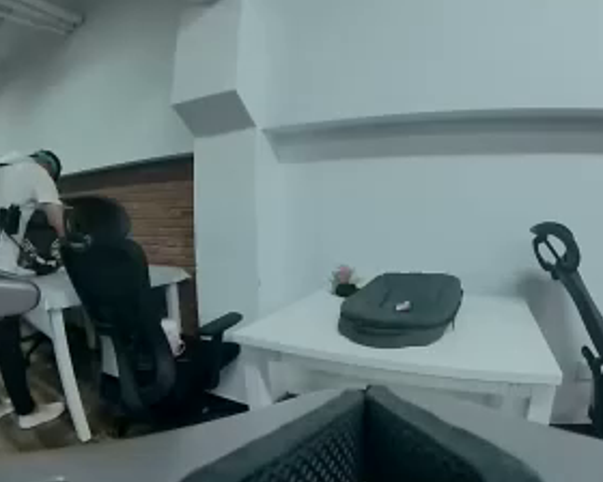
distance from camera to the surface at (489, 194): 119.4 centimetres
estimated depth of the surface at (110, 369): 118.4 centimetres
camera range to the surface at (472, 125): 119.8 centimetres
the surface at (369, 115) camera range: 124.9 centimetres
